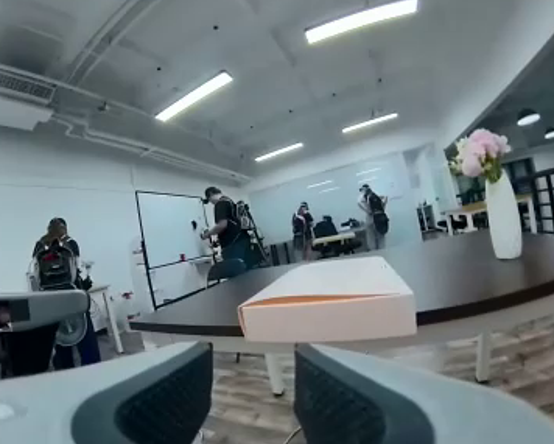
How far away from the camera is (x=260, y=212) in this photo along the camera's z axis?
257.78 inches

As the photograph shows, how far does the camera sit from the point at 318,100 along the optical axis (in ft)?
16.74

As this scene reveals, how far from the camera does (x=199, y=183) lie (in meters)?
5.47

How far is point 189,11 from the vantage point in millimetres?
2168

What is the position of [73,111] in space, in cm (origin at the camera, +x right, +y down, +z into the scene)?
(-271.8, -154.6, 236.1)

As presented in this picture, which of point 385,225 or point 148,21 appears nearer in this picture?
point 148,21

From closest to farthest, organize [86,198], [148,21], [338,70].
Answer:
[148,21]
[86,198]
[338,70]

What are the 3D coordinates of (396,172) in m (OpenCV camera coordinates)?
(2.876, -1.195, 5.395)

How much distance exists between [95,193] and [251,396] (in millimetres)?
3640

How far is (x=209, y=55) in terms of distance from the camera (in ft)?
9.98

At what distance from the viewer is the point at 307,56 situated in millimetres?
3559

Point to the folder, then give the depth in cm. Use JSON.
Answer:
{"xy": [329, 296], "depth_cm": 32.4}

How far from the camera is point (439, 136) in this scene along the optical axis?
4.99 m

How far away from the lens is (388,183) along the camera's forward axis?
5457 mm

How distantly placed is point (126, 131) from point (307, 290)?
4499 mm

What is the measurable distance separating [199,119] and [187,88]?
1.15m

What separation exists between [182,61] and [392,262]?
383.8 centimetres

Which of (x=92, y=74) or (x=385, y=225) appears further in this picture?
(x=385, y=225)
